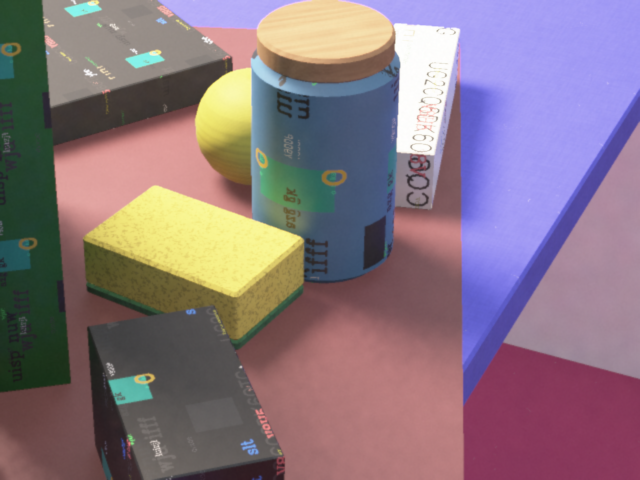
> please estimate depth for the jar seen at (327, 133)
I'd estimate 98.5cm.
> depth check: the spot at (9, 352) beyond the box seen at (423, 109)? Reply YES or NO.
NO
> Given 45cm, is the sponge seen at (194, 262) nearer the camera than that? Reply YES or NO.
NO
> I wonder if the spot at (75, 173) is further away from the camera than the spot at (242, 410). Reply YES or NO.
YES
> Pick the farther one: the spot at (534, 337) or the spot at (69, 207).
The spot at (534, 337), it's more distant.
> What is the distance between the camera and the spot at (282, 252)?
Roughly 100.3cm from the viewpoint.
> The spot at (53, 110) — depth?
115.8cm or so.
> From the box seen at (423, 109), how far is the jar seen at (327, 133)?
I'd say 16.6cm.
